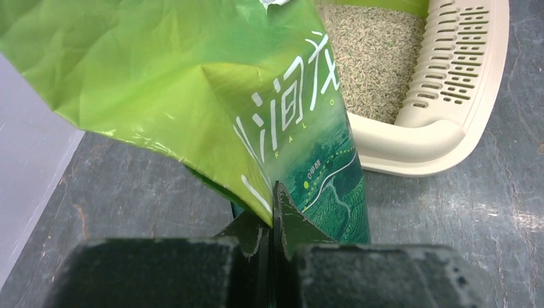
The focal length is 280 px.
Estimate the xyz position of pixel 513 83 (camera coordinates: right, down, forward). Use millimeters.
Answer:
(299, -89, 346)

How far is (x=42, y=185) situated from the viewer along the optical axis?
457 mm

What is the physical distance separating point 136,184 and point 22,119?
0.20 metres

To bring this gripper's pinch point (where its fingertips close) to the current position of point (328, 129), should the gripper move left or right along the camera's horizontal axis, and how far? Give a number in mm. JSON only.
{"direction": "right", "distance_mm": 32}

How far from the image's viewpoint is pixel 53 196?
0.46 meters

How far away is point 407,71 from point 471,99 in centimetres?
11.6

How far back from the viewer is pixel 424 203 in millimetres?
323

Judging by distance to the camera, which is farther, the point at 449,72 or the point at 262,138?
the point at 449,72

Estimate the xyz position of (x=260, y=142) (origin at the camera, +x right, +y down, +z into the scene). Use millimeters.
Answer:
(-7, -5, 121)

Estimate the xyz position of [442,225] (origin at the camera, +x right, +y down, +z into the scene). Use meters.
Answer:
(0.187, 0.080, 0.310)

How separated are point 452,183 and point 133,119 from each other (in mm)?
350

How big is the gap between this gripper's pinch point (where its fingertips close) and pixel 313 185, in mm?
27

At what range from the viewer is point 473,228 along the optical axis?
11.91 inches

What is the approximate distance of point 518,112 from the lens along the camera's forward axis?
332 mm

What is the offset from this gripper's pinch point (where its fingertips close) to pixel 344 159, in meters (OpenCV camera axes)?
(0.046, -0.016, 0.029)

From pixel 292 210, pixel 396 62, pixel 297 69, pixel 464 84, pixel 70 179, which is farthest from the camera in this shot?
pixel 70 179

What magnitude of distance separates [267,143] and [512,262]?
31.6 cm

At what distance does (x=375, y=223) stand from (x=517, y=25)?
13.11 inches

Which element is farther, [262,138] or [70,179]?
[70,179]

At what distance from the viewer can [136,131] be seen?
7.7 cm

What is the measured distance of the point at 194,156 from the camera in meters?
0.08

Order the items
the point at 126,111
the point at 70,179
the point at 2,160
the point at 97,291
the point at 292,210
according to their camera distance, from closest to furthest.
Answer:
the point at 97,291
the point at 126,111
the point at 292,210
the point at 2,160
the point at 70,179

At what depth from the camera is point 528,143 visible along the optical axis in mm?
318

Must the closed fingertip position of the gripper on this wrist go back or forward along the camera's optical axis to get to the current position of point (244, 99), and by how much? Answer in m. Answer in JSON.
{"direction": "back", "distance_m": 0.041}

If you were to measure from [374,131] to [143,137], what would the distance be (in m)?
0.22

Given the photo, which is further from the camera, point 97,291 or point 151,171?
point 151,171

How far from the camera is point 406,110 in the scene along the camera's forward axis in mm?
281
